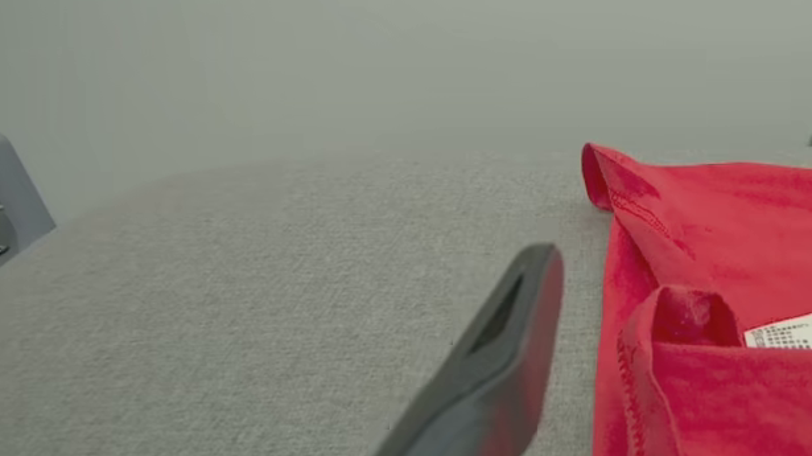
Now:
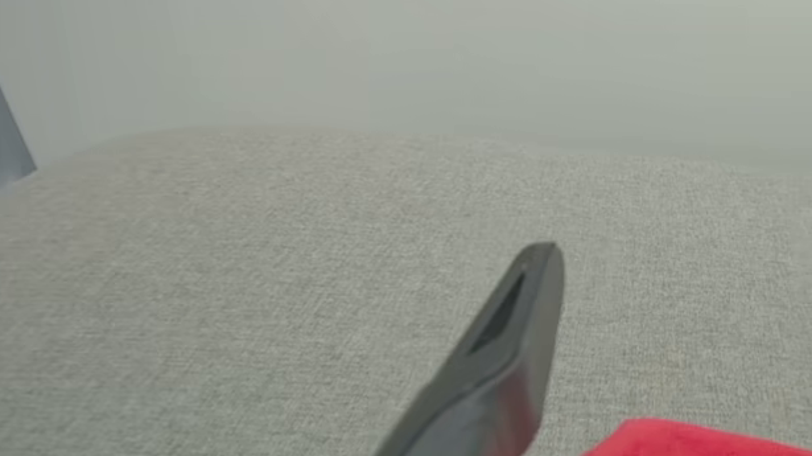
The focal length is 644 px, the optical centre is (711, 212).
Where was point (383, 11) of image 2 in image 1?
[373, 49]
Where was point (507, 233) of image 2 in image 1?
[500, 222]
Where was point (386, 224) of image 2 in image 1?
[390, 227]
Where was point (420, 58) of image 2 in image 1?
[413, 91]
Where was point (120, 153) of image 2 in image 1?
[143, 195]
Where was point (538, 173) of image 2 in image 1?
[526, 172]
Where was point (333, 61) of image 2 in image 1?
[331, 102]
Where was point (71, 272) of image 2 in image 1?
[112, 295]
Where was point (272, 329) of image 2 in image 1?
[295, 321]
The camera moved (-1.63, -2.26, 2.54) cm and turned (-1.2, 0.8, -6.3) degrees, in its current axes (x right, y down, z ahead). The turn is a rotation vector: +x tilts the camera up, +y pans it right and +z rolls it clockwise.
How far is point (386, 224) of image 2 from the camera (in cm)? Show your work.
In image 1: (390, 227)
Lens distortion: small
With the camera's turn undone = (390, 227) rotated by (1.2, -0.8, 6.3) degrees = (380, 178)
Shift in y = 178 − 224 = -46 px
Pixels from centre = 178 − 212 = -34 px
Depth = (focal length × move down − pixels from centre × move ahead) ÷ shift = (644 × (-2.26) − (-34) × 2.54) ÷ (-46) = (-1455.44 − (-86.36)) ÷ (-46) = -1369.08 ÷ (-46) = 29.8 cm
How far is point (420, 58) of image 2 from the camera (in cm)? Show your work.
In image 1: (413, 91)
Lens distortion: small
With the camera's turn undone = (413, 91) rotated by (1.2, -0.8, 6.3) degrees = (417, 43)
Shift in y = 43 − 58 = -15 px
Pixels from centre = 43 − 212 = -169 px
Depth = (focal length × move down − pixels from centre × move ahead) ÷ shift = (644 × (-2.26) − (-169) × 2.54) ÷ (-15) = (-1455.44 − (-429.26)) ÷ (-15) = -1026.18 ÷ (-15) = 68.4 cm
